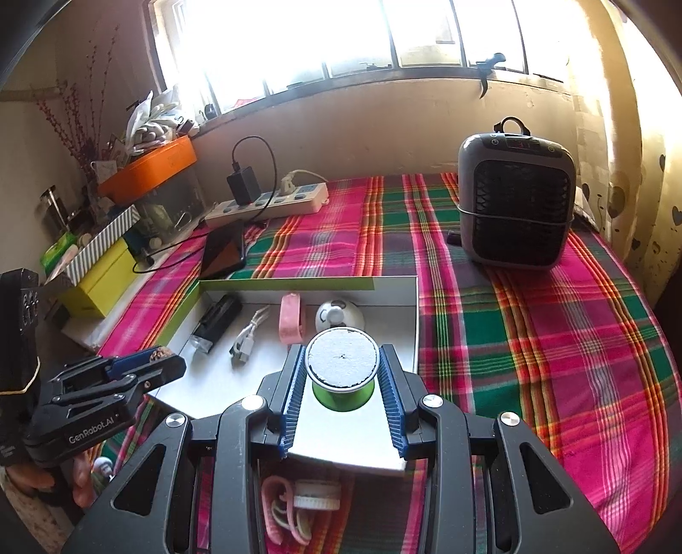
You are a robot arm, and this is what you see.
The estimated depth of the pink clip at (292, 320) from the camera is 21.7 centimetres.
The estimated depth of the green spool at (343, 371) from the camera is 11.1 centimetres.
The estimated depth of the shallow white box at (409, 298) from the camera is 22.1 centimetres.
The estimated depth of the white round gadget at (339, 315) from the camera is 20.9 centimetres.
